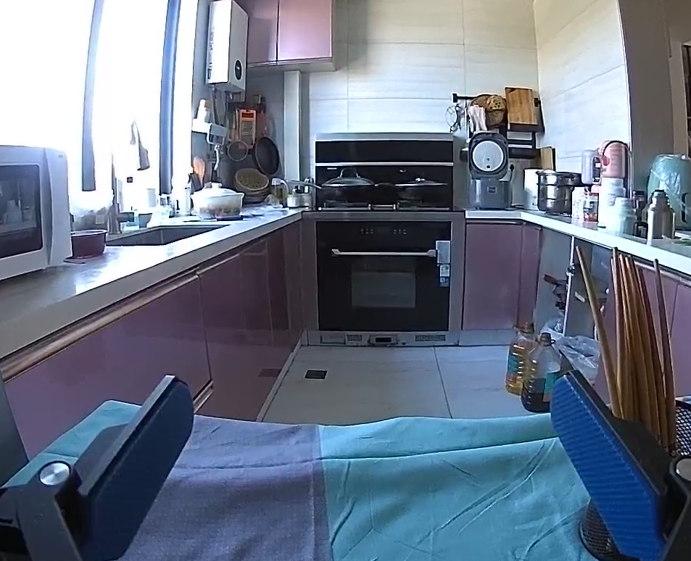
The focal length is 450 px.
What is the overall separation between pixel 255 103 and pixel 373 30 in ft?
2.900

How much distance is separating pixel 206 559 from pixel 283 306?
1.824 m

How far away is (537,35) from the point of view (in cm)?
239.6

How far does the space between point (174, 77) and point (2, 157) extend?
1.685 meters

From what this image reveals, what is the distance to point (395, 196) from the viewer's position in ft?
7.919

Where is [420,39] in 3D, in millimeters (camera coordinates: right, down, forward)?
(462, -1524, 2514)

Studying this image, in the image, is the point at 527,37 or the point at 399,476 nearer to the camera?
the point at 399,476

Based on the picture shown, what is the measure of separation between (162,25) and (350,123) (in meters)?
1.299

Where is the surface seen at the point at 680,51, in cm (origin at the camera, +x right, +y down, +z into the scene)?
(243.3, -163.6, 224.8)

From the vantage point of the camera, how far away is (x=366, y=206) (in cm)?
241.0

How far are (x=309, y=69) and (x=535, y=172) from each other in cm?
149.0

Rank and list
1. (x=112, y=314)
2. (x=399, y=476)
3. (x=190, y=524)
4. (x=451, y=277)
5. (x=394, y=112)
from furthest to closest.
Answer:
(x=394, y=112) > (x=451, y=277) > (x=112, y=314) > (x=399, y=476) > (x=190, y=524)

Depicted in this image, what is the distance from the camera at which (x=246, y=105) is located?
8.364ft

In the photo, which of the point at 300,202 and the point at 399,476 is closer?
the point at 399,476

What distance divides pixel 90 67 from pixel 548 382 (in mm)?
2186

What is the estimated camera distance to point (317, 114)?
266.8cm

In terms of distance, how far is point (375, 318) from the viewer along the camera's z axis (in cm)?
242.1

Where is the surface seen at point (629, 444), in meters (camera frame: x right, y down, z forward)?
(0.059, 0.036, 0.076)

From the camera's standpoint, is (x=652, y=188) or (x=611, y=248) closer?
(x=611, y=248)

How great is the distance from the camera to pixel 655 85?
4.677 feet

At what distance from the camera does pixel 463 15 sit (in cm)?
244.9

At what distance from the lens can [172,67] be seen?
1.978 m

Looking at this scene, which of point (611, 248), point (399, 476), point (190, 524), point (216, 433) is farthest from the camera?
point (611, 248)
